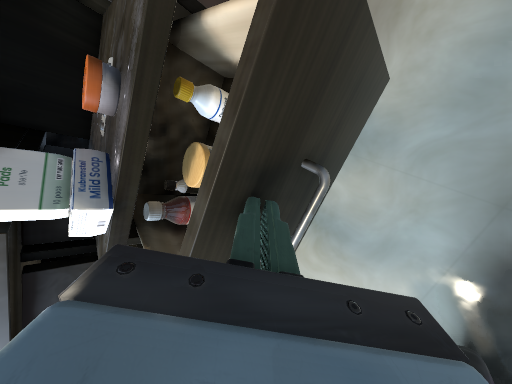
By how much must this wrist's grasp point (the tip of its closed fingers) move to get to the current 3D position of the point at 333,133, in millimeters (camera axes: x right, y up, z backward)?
(76, 75, -34)

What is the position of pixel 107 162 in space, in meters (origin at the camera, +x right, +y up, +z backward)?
(-0.187, 0.037, -0.228)

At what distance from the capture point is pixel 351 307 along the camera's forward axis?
0.057m

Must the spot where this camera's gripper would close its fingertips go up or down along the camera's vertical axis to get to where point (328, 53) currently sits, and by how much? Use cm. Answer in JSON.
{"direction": "up", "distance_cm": 11.3}

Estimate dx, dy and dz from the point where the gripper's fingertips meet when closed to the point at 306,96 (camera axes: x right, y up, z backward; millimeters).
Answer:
(34, 86, 16)

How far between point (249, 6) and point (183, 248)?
19.8 cm

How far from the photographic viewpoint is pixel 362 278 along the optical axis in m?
0.607

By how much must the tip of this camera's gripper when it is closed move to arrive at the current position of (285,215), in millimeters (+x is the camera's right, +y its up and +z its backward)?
(29, -12, -52)

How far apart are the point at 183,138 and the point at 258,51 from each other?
361 mm

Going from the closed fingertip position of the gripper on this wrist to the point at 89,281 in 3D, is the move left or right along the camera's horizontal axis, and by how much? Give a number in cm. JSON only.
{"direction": "left", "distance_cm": 4.7}

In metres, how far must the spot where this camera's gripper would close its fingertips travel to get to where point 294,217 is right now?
0.083

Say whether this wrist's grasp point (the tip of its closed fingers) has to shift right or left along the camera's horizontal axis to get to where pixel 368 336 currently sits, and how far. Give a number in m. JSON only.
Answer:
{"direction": "right", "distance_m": 0.028}

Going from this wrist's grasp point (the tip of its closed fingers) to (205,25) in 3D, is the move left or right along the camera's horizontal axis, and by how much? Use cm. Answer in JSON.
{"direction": "left", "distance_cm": 6.0}

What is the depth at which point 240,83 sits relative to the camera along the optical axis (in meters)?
0.105

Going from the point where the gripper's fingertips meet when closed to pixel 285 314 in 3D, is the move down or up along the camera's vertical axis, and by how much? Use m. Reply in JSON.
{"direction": "down", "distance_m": 0.020}

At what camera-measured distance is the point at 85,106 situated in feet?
0.671

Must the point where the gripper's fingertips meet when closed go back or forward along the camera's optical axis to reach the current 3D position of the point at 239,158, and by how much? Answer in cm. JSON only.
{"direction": "back", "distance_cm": 2.9}

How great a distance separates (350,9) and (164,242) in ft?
1.153

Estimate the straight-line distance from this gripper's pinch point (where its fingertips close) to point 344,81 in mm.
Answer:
132

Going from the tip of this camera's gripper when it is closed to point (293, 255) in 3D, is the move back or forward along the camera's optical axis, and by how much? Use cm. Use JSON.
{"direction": "back", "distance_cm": 5.9}
